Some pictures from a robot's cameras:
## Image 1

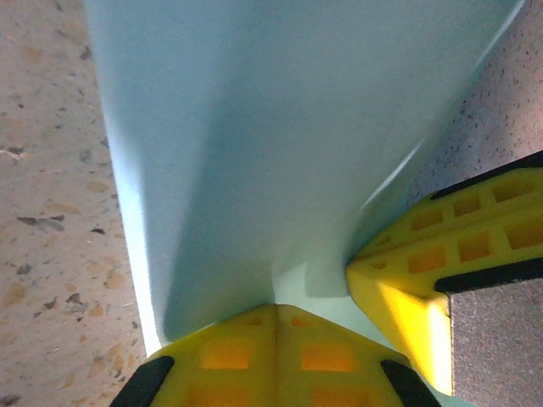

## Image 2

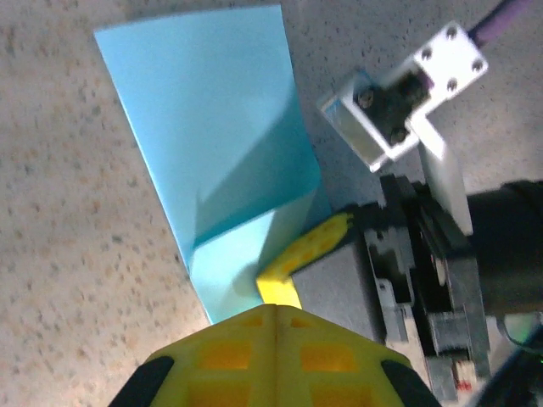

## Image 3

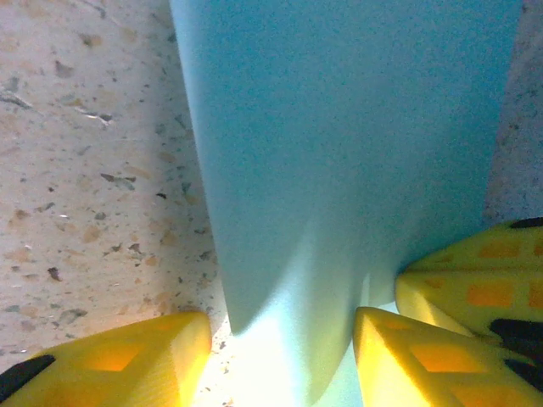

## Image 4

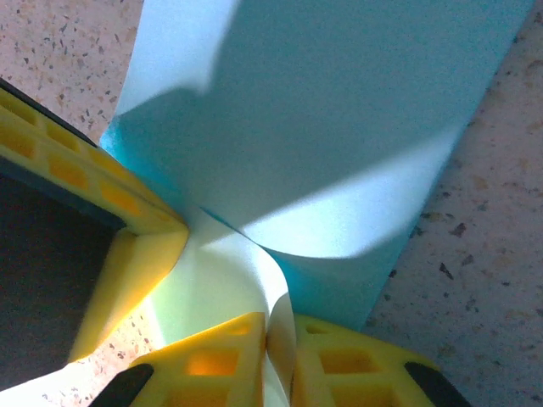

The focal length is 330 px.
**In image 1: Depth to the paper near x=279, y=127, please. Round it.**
0.08 m

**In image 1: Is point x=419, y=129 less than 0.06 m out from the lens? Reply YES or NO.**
NO

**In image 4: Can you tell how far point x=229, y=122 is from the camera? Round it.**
0.09 m

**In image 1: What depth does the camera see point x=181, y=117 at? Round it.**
0.07 m

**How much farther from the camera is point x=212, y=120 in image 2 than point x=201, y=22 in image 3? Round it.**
0.11 m

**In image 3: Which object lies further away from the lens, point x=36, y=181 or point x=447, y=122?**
Point x=447, y=122

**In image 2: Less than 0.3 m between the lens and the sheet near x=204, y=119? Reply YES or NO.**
YES

